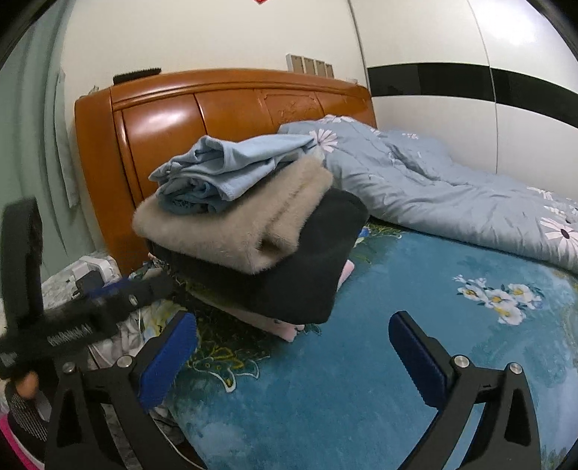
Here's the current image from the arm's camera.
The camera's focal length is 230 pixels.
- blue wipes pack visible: No.
